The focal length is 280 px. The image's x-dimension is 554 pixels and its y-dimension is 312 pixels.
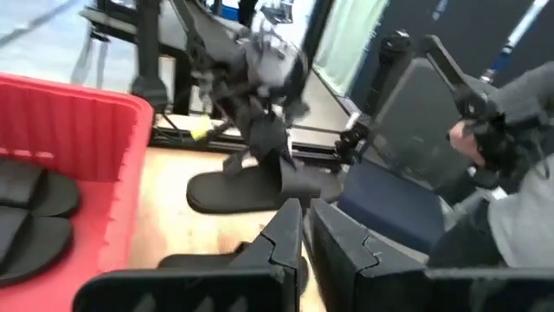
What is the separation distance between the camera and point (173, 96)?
3.401ft

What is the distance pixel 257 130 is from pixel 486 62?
8.336 ft

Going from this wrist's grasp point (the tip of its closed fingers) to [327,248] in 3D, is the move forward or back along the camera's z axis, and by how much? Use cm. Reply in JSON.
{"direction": "back", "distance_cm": 2.8}

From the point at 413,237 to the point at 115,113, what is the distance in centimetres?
123.1

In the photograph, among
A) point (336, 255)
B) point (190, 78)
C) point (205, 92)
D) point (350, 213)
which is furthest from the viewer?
point (350, 213)

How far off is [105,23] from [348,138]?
915 mm

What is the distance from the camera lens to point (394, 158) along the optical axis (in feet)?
5.259

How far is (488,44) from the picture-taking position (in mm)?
2171

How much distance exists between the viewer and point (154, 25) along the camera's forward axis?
1.922ft

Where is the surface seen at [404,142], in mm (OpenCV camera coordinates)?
(697, -90, 1550)

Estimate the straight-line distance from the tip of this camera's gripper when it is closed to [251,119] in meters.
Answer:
0.339

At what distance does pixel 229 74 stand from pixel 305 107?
14.0 centimetres

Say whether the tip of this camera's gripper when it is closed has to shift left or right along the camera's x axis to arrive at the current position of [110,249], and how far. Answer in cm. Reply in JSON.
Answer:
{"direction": "left", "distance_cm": 17.8}

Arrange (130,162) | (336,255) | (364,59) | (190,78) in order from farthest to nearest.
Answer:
(364,59) → (190,78) → (130,162) → (336,255)

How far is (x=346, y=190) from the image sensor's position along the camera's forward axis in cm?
133.8

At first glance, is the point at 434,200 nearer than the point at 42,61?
Yes

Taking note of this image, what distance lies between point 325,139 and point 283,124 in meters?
2.547

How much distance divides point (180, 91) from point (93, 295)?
1096 millimetres

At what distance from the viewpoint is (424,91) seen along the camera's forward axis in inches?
55.80

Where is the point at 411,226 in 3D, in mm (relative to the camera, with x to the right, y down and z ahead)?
(598, 306, 1259)

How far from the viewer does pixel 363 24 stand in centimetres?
354.2

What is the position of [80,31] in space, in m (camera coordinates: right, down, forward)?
(-2.180, -1.398, 3.049)

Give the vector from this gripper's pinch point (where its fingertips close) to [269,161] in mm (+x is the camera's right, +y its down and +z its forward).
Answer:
(-27, -14, 390)

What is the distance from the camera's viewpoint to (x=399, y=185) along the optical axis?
1.507 m

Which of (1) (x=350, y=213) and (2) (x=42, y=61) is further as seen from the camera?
(2) (x=42, y=61)

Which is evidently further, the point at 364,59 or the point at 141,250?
the point at 364,59

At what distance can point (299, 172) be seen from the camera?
55.1 centimetres
